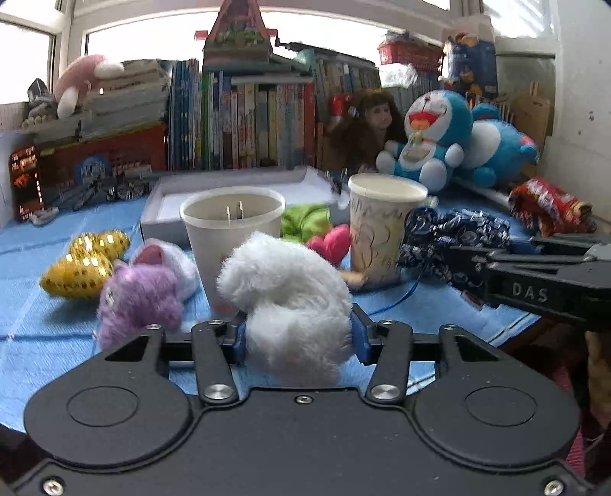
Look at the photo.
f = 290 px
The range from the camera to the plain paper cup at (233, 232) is 175 mm.
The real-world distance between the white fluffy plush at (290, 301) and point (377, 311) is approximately 128 mm.
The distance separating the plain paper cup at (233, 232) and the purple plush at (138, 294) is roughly 77 mm.
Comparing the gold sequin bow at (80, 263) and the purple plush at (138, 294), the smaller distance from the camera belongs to the purple plush.
